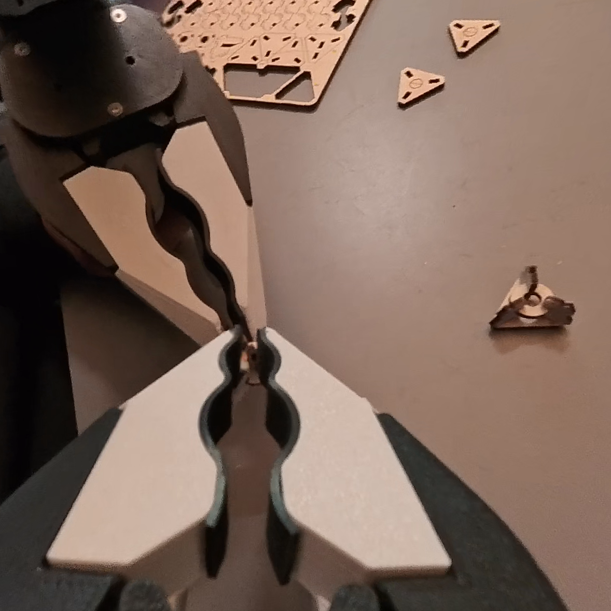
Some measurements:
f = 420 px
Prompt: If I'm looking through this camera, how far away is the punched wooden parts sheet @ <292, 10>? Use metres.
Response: 0.356 metres

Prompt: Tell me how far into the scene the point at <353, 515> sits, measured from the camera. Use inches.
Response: 2.7 inches

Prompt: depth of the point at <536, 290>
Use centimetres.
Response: 21.1 centimetres

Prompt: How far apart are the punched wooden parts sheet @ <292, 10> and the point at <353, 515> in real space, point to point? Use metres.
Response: 0.384 metres

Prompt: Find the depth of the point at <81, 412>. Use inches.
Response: 9.1 inches

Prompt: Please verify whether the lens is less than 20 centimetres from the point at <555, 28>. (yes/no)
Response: No

